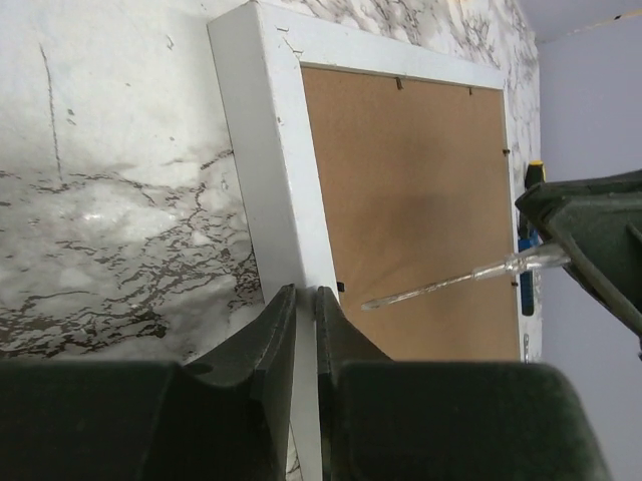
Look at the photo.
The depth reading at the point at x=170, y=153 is 5.1 in.
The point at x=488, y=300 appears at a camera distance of 13.8 in.
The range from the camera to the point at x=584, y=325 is 26.5 in.
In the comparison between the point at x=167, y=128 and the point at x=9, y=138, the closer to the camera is the point at x=9, y=138.
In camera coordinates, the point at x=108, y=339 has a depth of 4.5 in.
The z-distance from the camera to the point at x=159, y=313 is 5.0 in.
